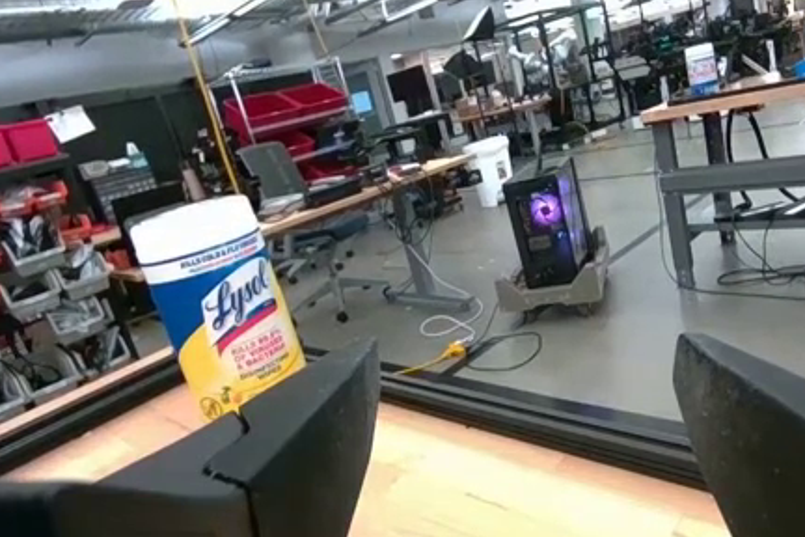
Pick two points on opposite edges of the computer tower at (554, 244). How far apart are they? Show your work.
Real size ~ 48.5 cm
Edge pixels: (538, 173), (563, 284)
Size in the image = sqrt((563 - 538)**2 + (284 - 173)**2) = 114 px
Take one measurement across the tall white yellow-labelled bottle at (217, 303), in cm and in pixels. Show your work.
Real size ~ 9.8 cm
Edge pixels: (164, 324), (276, 282)
Size in the image = sqrt((276 - 164)**2 + (324 - 282)**2) = 120 px
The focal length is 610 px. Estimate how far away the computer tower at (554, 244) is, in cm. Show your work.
Depth = focal length * real size / size in the image = 610 * 48.5 / 114 = 259.5 cm
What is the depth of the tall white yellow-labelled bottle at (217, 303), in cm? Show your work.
Depth = focal length * real size / size in the image = 610 * 9.8 / 120 = 49.8 cm
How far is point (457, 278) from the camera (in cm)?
342.4
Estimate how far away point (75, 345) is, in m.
2.030
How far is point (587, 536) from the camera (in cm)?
33.6
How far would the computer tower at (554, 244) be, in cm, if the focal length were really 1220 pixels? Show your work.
Depth = focal length * real size / size in the image = 1220 * 48.5 / 114 = 519.0 cm
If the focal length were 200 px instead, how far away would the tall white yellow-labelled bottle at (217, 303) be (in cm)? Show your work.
Depth = focal length * real size / size in the image = 200 * 9.8 / 120 = 16.3 cm
